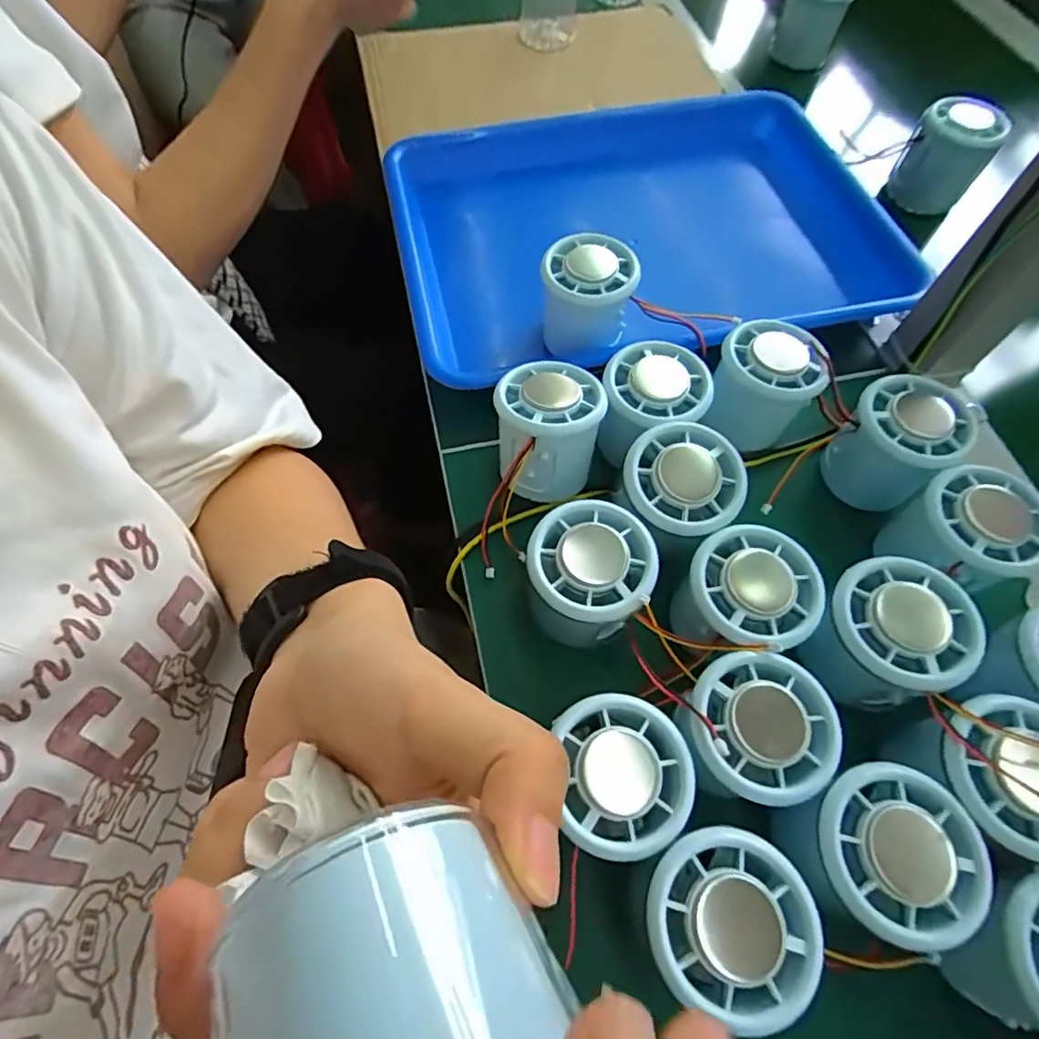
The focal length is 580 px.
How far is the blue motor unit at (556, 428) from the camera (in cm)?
31.1
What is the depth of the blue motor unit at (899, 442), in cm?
31.5
